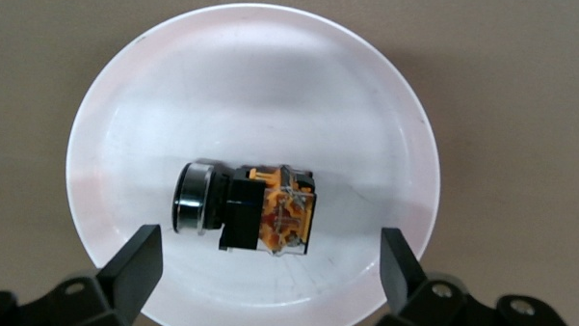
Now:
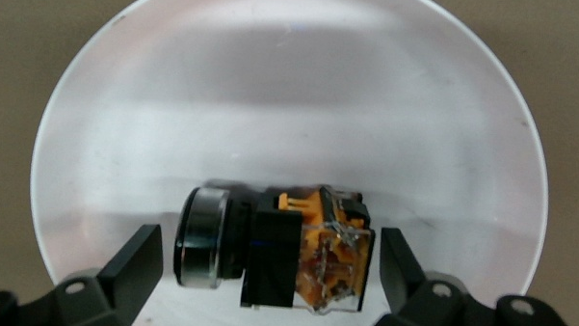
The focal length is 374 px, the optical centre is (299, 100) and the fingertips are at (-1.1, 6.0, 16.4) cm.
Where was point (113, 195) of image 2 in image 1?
[124, 168]
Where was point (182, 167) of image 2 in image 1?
[179, 148]
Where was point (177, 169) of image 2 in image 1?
[175, 149]
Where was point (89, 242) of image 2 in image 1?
[103, 204]
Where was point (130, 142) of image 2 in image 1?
[140, 128]
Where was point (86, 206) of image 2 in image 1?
[103, 176]
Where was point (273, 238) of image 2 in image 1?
[244, 198]
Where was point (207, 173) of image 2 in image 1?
[197, 152]
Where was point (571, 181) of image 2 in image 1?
[465, 167]
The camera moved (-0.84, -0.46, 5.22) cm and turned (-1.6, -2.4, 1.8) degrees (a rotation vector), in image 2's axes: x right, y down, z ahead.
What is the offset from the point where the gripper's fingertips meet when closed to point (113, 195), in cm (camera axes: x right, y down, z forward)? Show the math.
Match in image 1: (124, 168)
Lens distortion: small
Without the rotation = (124, 168) rotated by (1.6, 2.4, -1.8) degrees = (146, 161)
Disparity in y = 161 − 195 = -34 px
Pixels from centre = 161 − 100 = 61 px
Depth = (focal length × move down − pixels from centre × move ahead) / disparity = (374 × (-0.46) − 61 × 5.22) / (-34) = (-172.04 − 318.42) / (-34) = -490.46 / (-34) = 14.4 cm
Right of the camera = (x − centre x) × depth / focal length = (113 − 299) × 14.4 / 374 = -7.2 cm
Down from the camera = (y − centre y) × depth / focal length = (195 − 100) × 14.4 / 374 = 3.7 cm
Offset = (right, down, depth) − fingertips = (-7.2, 3.7, 14.4) − (-1.1, 6.0, 16.4) = (-6.1, -2.3, -2.0) cm
Would the fingertips close on that exact spot? no
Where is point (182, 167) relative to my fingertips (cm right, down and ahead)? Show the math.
Match in image 1: (179, 148)
Lens distortion: small
Without the rotation = (179, 148) rotated by (1.6, 2.4, -1.8) degrees = (198, 140)
Disparity in y = 140 − 167 = -27 px
Pixels from centre = 140 − 100 = 40 px
Depth = (focal length × move down − pixels from centre × move ahead) / disparity = (374 × (-0.46) − 40 × 5.22) / (-27) = (-172.04 − 208.8) / (-27) = -380.84 / (-27) = 14.1 cm
Right of the camera = (x − centre x) × depth / focal length = (182 − 299) × 14.1 / 374 = -4.4 cm
Down from the camera = (y − centre y) × depth / focal length = (167 − 100) × 14.1 / 374 = 2.5 cm
Offset = (right, down, depth) − fingertips = (-4.4, 2.5, 14.1) − (-1.1, 6.0, 16.4) = (-3.3, -3.5, -2.3) cm
Would the fingertips close on that exact spot? no
